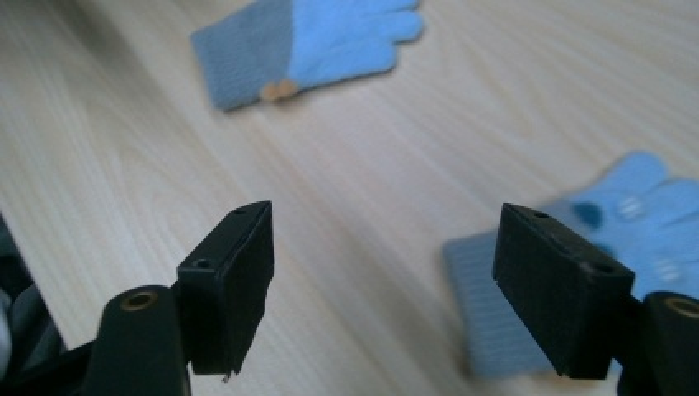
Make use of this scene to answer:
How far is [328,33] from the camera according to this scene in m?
0.202

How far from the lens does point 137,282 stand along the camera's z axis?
0.573 feet

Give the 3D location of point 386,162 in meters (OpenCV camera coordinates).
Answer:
(0.020, -0.019, 0.185)

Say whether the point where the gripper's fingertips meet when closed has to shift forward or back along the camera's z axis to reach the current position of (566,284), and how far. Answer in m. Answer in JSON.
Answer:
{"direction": "back", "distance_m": 0.043}

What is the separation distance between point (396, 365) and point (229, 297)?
0.109m

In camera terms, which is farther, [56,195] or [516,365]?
[56,195]

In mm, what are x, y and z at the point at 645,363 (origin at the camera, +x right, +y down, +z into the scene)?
(48, 27, 58)

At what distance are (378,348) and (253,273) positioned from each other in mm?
97

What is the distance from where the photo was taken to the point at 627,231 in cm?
16.0

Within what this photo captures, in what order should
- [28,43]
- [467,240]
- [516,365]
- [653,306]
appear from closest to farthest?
[653,306] → [516,365] → [467,240] → [28,43]

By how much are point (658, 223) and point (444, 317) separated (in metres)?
0.106

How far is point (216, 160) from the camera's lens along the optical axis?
19.4 centimetres

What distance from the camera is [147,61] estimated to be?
0.727 feet

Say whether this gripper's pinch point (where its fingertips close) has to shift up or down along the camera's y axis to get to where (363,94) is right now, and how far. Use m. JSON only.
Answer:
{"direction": "up", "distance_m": 0.066}

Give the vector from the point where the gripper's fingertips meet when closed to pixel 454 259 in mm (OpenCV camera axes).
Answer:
(39, 19, 50)

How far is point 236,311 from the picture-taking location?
0.071m

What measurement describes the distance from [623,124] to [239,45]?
20.6cm

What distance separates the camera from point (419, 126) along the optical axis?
190mm

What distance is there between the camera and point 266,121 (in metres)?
0.200

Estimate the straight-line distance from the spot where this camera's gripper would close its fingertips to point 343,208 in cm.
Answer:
6.7

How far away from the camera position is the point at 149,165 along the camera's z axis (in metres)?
0.196

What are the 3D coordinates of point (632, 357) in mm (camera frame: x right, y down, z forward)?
(49, 28, 62)

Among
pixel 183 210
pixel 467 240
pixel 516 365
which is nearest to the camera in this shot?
pixel 516 365

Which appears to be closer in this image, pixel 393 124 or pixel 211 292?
pixel 211 292

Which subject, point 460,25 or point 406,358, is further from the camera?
point 460,25

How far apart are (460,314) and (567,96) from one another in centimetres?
12.8

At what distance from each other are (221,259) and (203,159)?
0.142m
